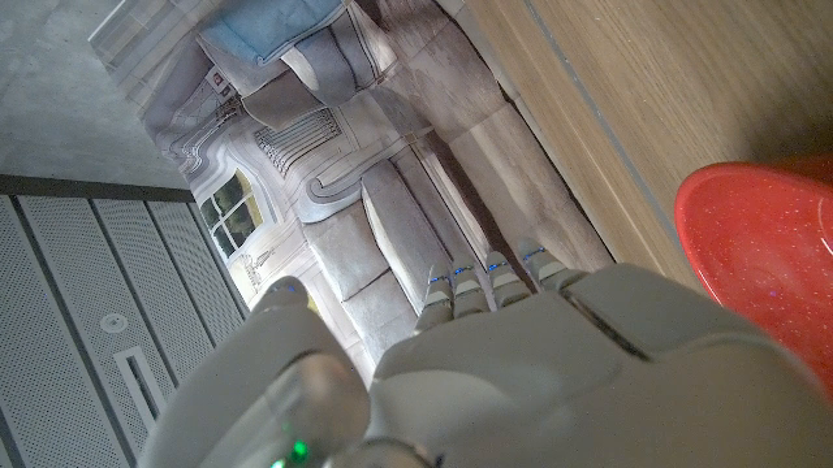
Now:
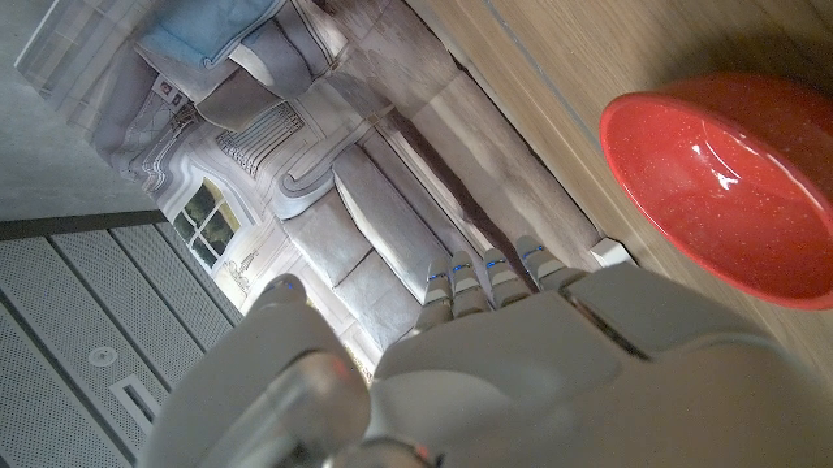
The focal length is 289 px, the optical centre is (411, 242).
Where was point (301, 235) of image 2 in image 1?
[319, 242]
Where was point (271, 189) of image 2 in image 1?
[298, 191]
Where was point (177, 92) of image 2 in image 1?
[227, 85]
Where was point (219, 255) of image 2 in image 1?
[237, 246]
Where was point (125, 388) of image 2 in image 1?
[128, 358]
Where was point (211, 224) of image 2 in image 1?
[235, 215]
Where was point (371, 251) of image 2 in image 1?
[387, 271]
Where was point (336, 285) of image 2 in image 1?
[346, 299]
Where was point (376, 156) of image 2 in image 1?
[407, 176]
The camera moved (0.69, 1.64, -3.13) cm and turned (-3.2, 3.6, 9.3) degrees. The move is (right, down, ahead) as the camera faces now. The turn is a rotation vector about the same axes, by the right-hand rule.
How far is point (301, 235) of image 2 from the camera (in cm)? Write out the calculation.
Match in image 1: (319, 242)
Lens distortion: small
Without the rotation = (319, 242) rotated by (3.2, -3.6, -9.3) degrees = (299, 242)
Shift in y = 242 - 235 = 7 px, too small to triangulate
Depth by eye ≈ 68.8 cm
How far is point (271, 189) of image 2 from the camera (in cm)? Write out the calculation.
Match in image 1: (298, 191)
Lens distortion: small
Without the rotation = (298, 191) rotated by (3.2, -3.6, -9.3) degrees = (267, 194)
Shift in y = 194 - 189 = 5 px, too small to triangulate
Depth by eye ≈ 69.5 cm
